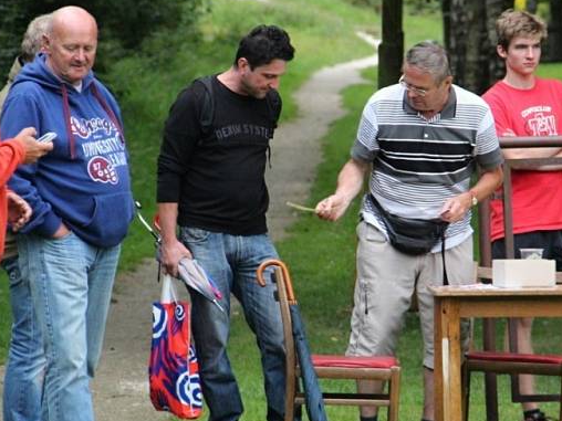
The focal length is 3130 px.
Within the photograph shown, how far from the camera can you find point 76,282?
1325 centimetres

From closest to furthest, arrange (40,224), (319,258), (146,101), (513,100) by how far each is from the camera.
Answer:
(40,224) < (513,100) < (319,258) < (146,101)

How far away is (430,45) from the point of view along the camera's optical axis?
14395mm

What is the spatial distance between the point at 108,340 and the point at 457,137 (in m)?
8.97

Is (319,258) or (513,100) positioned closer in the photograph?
(513,100)

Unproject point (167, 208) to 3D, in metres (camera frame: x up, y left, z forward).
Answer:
(0.01, 0.53, 14.72)

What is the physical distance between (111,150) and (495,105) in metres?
3.31

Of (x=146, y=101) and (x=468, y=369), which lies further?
(x=146, y=101)

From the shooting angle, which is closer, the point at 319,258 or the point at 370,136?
the point at 370,136

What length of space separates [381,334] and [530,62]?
1728 millimetres

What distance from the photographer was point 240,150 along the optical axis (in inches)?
585

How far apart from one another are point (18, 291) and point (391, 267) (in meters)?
1.89

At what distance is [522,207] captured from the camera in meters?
16.2

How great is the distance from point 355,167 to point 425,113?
0.54 meters

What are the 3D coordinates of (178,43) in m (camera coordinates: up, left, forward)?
(3.45, 2.11, 64.76)

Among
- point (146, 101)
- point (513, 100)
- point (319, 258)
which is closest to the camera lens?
point (513, 100)

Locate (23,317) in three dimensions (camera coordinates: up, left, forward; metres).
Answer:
(-0.49, 1.16, 14.17)

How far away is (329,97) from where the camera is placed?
6960cm

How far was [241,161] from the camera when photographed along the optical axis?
14884mm

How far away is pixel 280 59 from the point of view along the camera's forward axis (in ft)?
47.5

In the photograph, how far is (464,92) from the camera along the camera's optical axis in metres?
14.8

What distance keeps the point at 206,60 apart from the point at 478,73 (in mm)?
29389

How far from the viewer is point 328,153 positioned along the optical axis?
4935 centimetres
